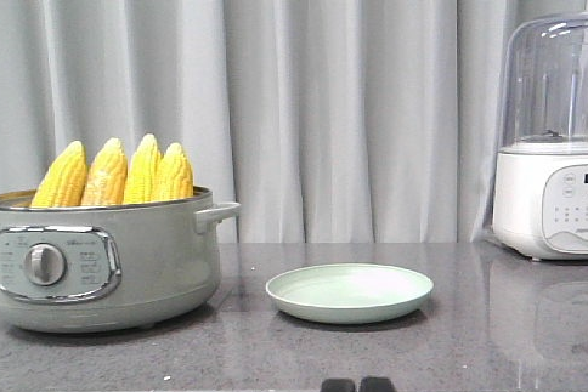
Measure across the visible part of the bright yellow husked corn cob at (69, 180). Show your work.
Physical size ≈ 4.3 cm
Edges: (48, 170), (82, 187)
Apparent size = sqrt((82 - 48)^2 + (187 - 170)^2) = 38 px
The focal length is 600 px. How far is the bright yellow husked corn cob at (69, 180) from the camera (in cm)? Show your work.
Distance from the camera = focal length * physical size / apparent size = 600 * 4.3 / 38 = 67.9 cm
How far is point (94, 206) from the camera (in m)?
0.635
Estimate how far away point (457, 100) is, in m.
1.052
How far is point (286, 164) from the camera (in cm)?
106.5
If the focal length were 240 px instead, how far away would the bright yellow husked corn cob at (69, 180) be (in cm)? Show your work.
Distance from the camera = focal length * physical size / apparent size = 240 * 4.3 / 38 = 27.2 cm
